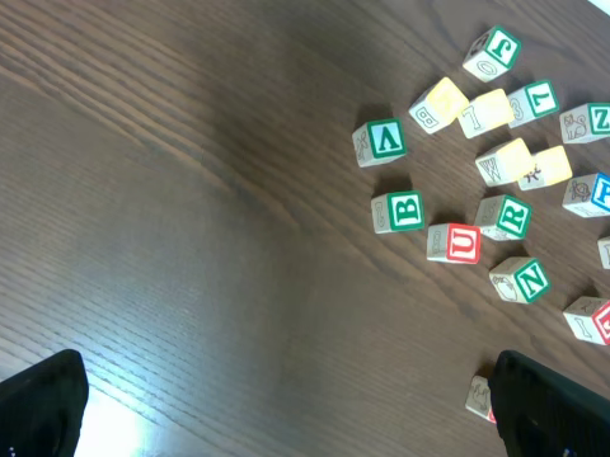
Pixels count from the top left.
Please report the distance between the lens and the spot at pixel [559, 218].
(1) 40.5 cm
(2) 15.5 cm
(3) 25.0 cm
1
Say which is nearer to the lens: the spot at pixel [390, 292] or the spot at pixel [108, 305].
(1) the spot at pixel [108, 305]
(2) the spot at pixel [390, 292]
1
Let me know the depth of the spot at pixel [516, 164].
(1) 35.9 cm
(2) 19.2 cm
1
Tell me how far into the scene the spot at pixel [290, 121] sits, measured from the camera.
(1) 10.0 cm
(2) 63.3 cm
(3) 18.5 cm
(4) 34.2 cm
4
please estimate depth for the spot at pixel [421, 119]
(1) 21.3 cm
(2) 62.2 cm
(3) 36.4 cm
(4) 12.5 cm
3
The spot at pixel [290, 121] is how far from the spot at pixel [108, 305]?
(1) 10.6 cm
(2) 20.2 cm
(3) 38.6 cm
2
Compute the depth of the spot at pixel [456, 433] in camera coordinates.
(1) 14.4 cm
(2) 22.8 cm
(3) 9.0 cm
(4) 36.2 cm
4
